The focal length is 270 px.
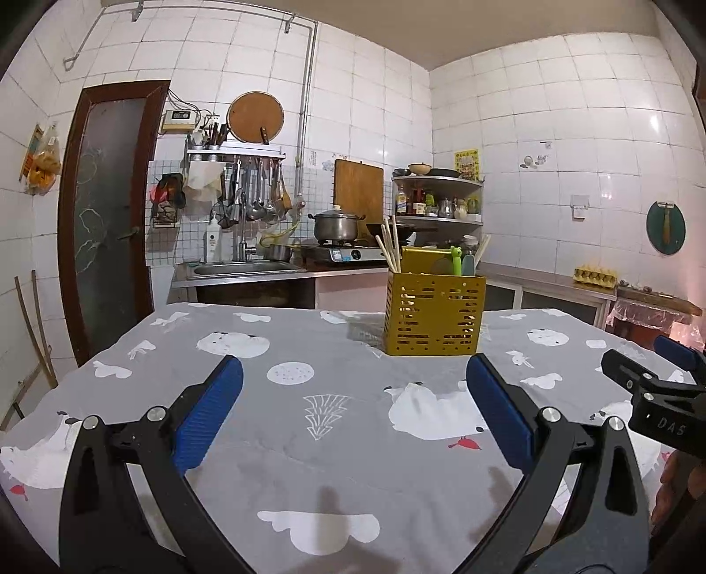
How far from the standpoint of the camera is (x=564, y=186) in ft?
4.581

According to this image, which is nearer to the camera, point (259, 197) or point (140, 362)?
point (140, 362)

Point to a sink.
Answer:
[241,267]

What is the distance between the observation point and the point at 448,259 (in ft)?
1.515

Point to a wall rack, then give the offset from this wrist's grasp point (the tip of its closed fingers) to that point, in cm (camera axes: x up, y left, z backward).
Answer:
(242,152), offset (77.0, 62.5, -121.1)

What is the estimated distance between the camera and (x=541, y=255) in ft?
5.345

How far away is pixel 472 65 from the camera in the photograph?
5.758ft

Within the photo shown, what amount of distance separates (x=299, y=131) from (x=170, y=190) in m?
0.912

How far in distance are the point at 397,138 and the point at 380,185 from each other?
0.497 metres

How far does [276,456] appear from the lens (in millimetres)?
191

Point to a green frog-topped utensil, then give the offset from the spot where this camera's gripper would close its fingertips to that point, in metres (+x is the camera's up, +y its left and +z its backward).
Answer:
(456, 261), offset (0.070, -0.179, -0.319)

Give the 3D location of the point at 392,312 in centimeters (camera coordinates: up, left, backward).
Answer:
(-4.7, -6.0, -40.4)

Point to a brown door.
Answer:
(110, 221)

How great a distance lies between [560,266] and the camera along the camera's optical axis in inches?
59.38

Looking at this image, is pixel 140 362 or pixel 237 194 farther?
pixel 237 194

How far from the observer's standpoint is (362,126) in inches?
73.29

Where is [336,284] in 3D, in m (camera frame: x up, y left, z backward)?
(-0.015, 0.077, -1.291)

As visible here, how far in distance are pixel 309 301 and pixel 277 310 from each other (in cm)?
65.5

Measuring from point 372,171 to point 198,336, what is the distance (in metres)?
1.851

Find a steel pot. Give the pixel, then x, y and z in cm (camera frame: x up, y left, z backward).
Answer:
(336, 225), at (29.6, 8.5, -143.9)

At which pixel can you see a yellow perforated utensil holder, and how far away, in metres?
(435, 316), 0.402 metres

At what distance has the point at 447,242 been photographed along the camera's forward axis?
2.242 meters
